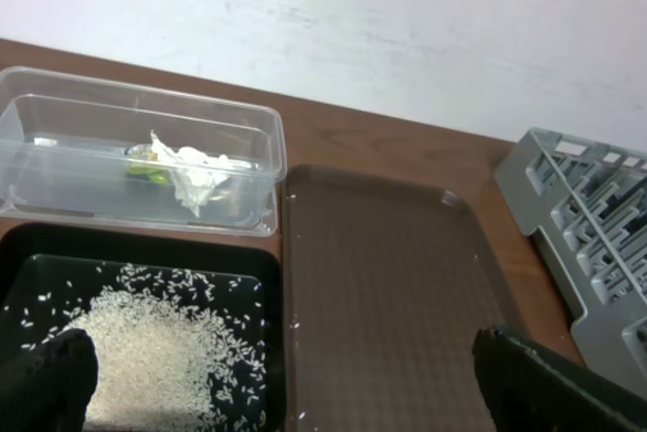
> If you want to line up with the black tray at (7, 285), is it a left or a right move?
Hmm, left.
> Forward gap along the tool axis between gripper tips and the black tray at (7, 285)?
Close to 9.7 inches.
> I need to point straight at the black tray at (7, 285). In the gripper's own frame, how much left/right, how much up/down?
It's 10.3 inches left and 6.7 inches down in the gripper's frame.
